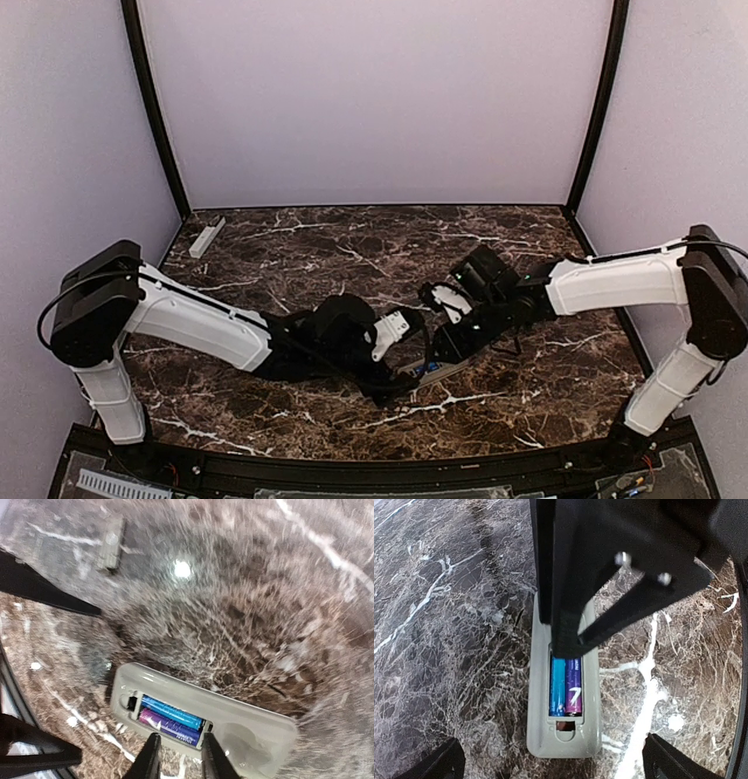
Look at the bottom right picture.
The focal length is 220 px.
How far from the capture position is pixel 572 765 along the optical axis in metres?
0.136

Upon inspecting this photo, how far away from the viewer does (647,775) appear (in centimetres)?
8.6

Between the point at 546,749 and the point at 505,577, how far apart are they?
0.519ft

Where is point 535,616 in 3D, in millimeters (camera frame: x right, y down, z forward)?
(-19, -17, 167)

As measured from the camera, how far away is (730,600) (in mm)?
208

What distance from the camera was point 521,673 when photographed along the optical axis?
0.163 metres

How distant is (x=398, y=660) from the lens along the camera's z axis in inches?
6.28

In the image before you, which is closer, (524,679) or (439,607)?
(524,679)

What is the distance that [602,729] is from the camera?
148mm

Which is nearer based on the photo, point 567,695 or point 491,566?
point 567,695

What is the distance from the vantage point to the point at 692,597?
205mm

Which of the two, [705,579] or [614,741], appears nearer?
[705,579]

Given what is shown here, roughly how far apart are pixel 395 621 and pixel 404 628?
0.018 metres

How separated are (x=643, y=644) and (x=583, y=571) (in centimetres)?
13.6

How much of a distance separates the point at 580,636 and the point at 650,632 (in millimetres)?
100

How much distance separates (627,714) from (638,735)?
0.062 feet

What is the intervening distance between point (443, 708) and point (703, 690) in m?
0.219

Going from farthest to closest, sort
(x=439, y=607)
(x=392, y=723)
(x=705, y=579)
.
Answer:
(x=439, y=607), (x=392, y=723), (x=705, y=579)

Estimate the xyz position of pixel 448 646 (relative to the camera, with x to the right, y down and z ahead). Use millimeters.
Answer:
(-96, 7, 169)

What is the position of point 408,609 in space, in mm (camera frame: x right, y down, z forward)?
(-156, -31, 183)

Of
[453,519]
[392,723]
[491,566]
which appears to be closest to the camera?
[392,723]

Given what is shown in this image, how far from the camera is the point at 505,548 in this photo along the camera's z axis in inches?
8.67

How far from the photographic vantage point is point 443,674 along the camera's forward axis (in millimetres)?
158
